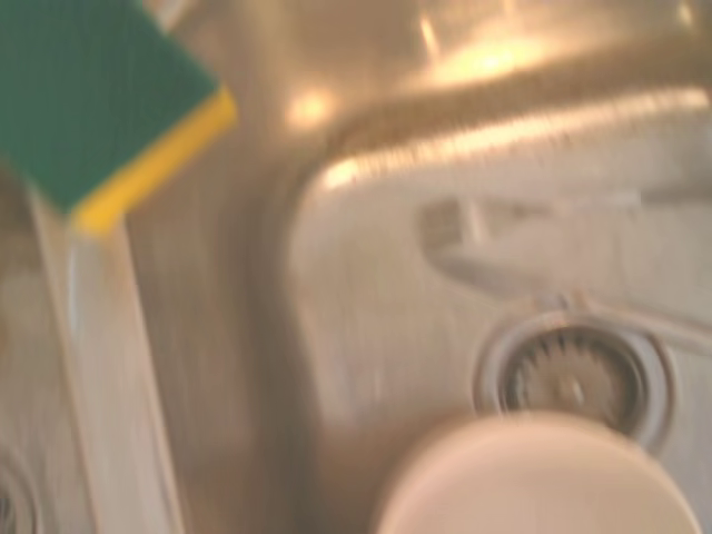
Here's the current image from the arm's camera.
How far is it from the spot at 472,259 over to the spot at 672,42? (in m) Roughly 0.18 m
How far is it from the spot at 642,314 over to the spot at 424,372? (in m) Roughly 0.14 m
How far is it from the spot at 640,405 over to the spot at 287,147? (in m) Roughly 0.27 m
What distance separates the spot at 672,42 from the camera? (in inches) Roughly 16 in
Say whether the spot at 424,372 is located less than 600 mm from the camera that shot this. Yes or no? Yes
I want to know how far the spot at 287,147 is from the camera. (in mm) Roughly 416 mm
